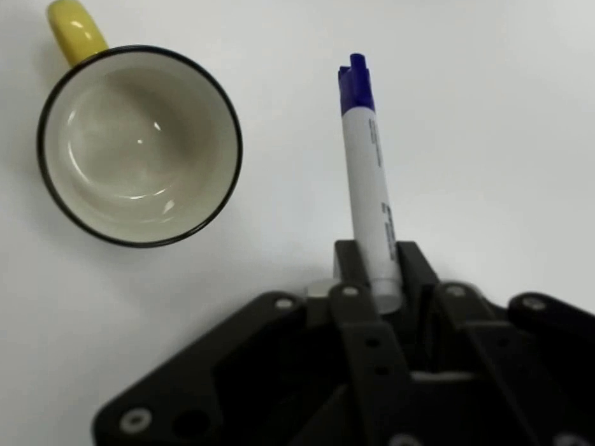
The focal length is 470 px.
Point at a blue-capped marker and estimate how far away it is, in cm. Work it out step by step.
Location: (366, 178)
Endpoints: (348, 186), (385, 181)
Apparent size = sqrt((385 - 348)**2 + (186 - 181)**2) = 37 px
Real size ~ 1.4 cm
Depth = focal length * real size / apparent size = 470 * 1.4 / 37 = 17.8 cm
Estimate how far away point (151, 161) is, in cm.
30.6
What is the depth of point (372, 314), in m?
0.12
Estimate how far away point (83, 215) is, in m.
0.22
